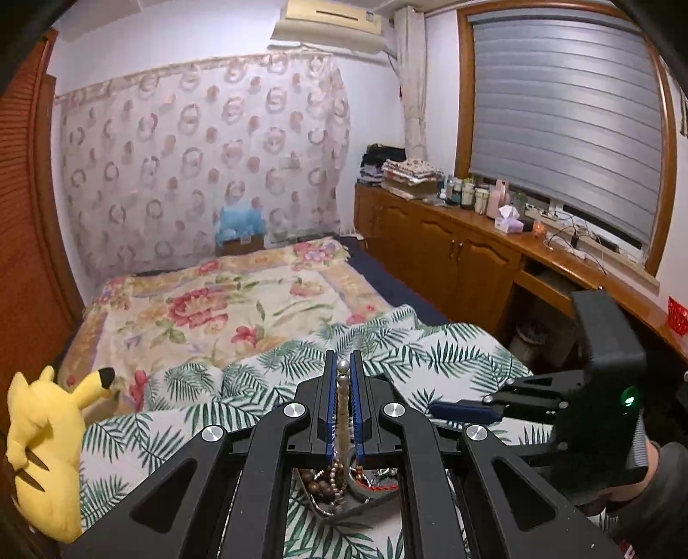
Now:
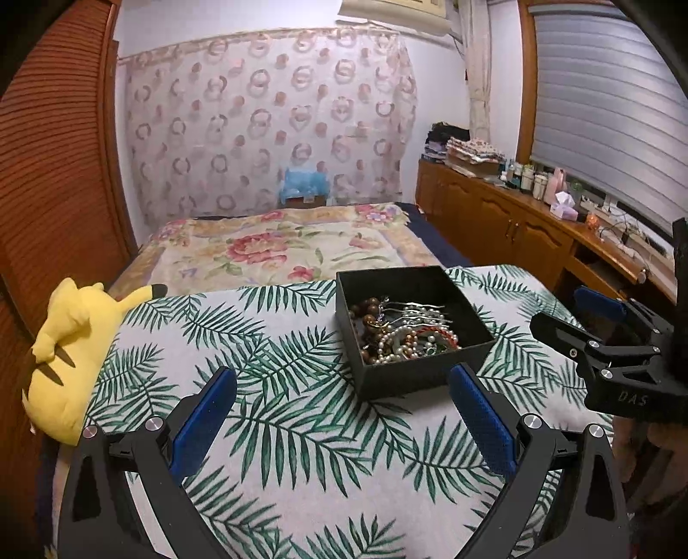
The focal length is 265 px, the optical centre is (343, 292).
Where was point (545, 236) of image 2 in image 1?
[491, 253]
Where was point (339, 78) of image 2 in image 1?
[270, 107]
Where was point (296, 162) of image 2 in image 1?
[231, 201]
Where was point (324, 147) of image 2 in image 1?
[258, 182]
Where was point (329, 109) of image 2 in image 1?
[261, 141]
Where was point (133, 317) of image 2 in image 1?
[90, 441]
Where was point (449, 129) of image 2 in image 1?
[385, 150]
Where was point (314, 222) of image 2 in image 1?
[253, 269]
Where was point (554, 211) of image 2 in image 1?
[499, 227]
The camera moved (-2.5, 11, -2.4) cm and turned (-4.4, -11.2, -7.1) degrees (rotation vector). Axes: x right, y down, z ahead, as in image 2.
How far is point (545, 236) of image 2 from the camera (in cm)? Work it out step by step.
Match in image 1: (491, 253)
Lens distortion: too large to triangulate
Depth: about 101.9 cm
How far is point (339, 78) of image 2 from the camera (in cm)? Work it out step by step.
Match in image 1: (270, 107)
Lens distortion: too large to triangulate
Depth: about 149.8 cm
